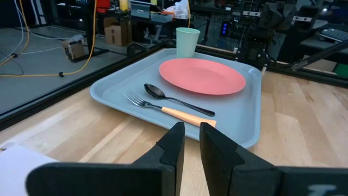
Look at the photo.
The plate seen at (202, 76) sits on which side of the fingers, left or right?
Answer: Right
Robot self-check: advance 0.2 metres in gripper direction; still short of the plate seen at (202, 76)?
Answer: Yes
